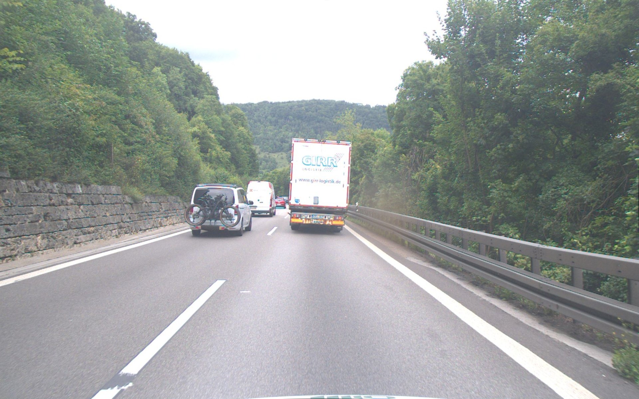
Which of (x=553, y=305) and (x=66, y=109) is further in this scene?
(x=66, y=109)

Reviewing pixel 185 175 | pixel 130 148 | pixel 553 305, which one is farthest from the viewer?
pixel 185 175

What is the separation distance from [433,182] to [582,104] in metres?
14.8

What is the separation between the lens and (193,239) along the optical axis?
60.9 ft

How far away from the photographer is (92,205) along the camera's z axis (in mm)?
16316

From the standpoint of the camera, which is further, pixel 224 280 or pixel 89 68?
pixel 89 68

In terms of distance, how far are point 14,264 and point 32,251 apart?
3.65 ft

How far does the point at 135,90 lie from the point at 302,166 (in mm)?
8261

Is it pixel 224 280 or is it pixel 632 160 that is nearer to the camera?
pixel 224 280

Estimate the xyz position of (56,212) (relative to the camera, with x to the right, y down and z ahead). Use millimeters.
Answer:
(-6943, 416, 13929)

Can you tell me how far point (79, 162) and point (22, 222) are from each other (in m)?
4.26

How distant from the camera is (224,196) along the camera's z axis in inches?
740

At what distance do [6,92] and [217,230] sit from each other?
297 inches

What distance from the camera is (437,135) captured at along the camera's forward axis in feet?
97.3

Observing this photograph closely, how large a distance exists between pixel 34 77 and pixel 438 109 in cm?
2264

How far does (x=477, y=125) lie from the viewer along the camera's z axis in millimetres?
25524

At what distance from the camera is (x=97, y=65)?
21145 millimetres

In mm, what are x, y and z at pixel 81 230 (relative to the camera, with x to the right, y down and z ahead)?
(-6821, 906, 15033)

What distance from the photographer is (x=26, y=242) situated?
39.4ft

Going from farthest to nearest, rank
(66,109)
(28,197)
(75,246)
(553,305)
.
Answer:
(66,109), (75,246), (28,197), (553,305)

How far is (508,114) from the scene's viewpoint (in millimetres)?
20874

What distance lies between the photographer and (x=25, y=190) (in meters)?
12.5

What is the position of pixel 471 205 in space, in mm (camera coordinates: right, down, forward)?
(6573, 400, 24069)
